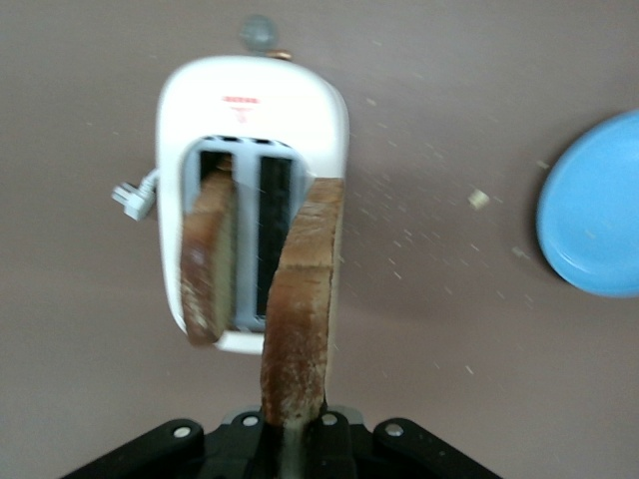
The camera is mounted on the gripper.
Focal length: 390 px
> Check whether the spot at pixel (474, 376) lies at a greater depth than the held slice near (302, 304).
Yes
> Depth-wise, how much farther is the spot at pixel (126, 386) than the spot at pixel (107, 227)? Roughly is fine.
Approximately 8 cm.
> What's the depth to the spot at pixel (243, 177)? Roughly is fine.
Around 27 cm.
